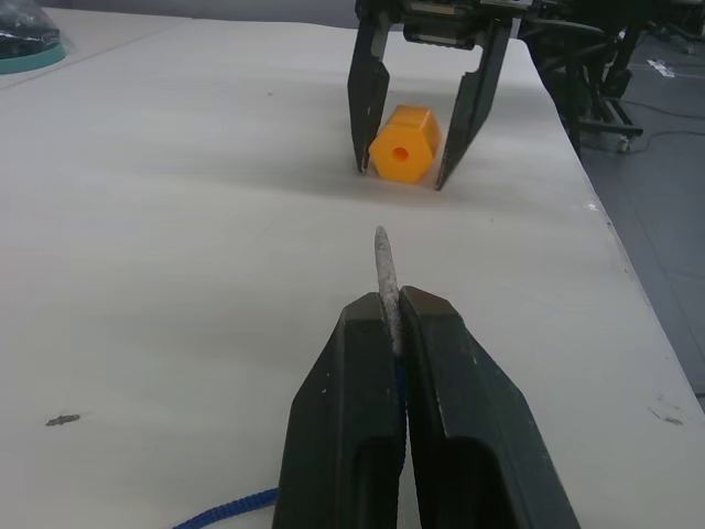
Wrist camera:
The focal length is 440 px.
(1) Can you estimate how far point <437, 203> is from point <97, 66>? (in mm)
Solution: 342 millimetres.
(2) Can you estimate how far point <387, 20> is from point <387, 203>? (in mm)
Solution: 89 millimetres.
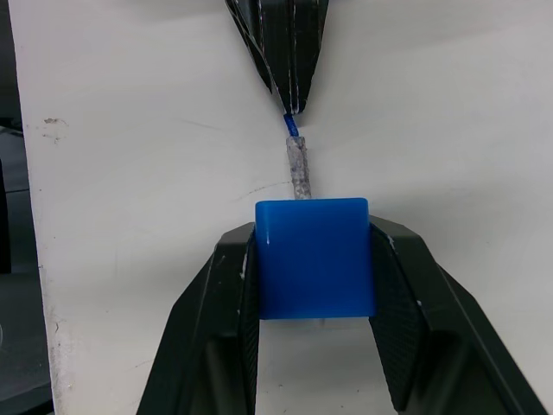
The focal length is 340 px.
(3) Can you estimate how far point <377, 183> is from the blue cube seen at <314, 254>? (in mm)
Solution: 41 millimetres.
(4) Can you estimate how far point <362, 26> is from point <193, 54>? (in mm)
Solution: 60 millimetres.
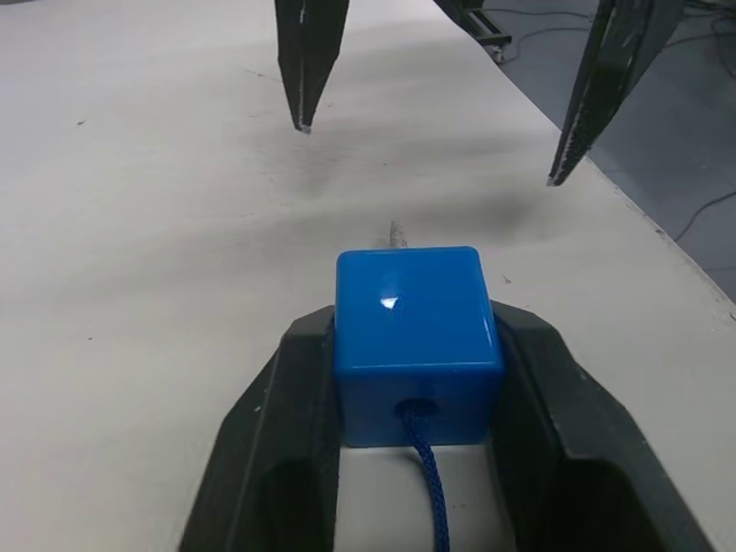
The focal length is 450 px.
(5) Can you estimate how far the blue cube seen at <416, 337> is from point <543, 277>? (in mm)
Solution: 61 millimetres.
(6) Can you estimate how far point <483, 223> is from point <436, 257>? (in mm)
Solution: 56 millimetres.
